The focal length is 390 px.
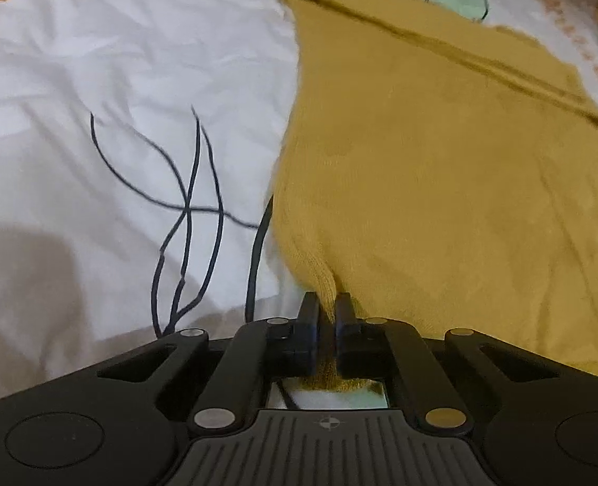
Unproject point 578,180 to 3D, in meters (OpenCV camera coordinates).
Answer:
(0.248, -0.052, 0.280)

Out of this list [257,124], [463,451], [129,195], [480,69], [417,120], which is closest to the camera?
[463,451]

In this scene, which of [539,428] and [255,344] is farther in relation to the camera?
[255,344]

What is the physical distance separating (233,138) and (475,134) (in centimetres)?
18.3

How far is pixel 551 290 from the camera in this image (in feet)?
0.66

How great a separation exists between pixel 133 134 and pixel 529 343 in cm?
22.9

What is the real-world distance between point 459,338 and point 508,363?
0.01 metres

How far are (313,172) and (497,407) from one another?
0.15 m

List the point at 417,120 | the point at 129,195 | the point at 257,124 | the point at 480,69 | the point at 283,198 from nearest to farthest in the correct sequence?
the point at 129,195
the point at 283,198
the point at 257,124
the point at 417,120
the point at 480,69

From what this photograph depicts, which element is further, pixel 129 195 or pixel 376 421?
pixel 129 195

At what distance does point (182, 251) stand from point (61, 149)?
6.5cm

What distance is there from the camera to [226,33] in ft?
0.82

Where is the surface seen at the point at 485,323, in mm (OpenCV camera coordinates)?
(91, 41, 175)

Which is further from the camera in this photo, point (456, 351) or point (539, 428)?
point (456, 351)

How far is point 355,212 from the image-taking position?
7.46 inches

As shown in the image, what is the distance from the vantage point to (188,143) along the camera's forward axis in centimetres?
18.5

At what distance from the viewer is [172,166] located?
0.17 m

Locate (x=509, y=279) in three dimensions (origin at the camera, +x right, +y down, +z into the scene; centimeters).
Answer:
(11.7, 2.2, 19.6)

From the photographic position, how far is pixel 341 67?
25.7 cm

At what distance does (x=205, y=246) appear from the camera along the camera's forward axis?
160 millimetres

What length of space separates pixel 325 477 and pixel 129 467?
0.098 feet

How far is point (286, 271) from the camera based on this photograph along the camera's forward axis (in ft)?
0.54

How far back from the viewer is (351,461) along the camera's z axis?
0.05m
